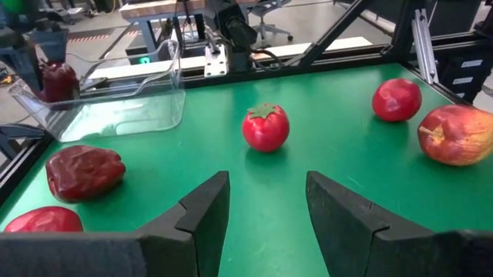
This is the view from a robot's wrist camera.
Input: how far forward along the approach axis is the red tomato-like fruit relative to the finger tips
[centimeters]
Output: approx. 22.5 centimeters
